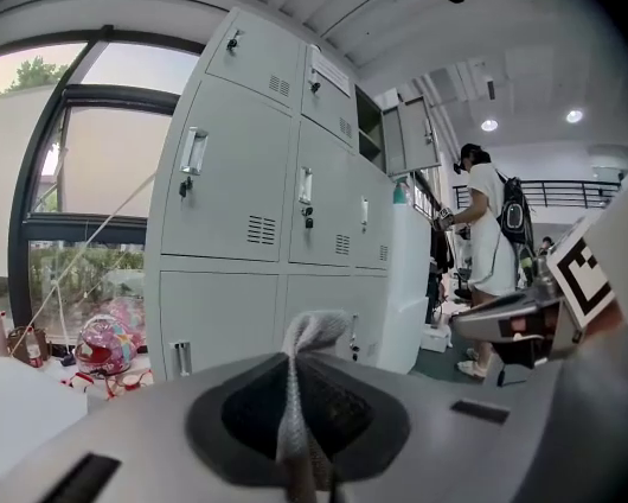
<question>What's the distance between the point at (325,236) and the point at (389,139), in inches? Digits only.</question>
<answer>28.0</answer>
<question>Is the point at (197,128) further back in the scene than the point at (448,191)? Write 1 for yes and 0 for no.</question>
<answer>0</answer>
<question>Looking at this photo, what's the depth of the point at (389,139), in inches? Digits only.</question>
<answer>32.9</answer>
<question>closest to cam between the point at (447,189) and the point at (167,227)?</question>
<answer>point at (167,227)</answer>
<question>Which lies at a shorter distance from the camera: the point at (242,284) or the point at (325,236)?</question>
<answer>point at (242,284)</answer>
<question>What's the as-the-crow-flies distance from the point at (448,191) to the point at (197,128), in inches? Digits only.</question>
<answer>227.5</answer>
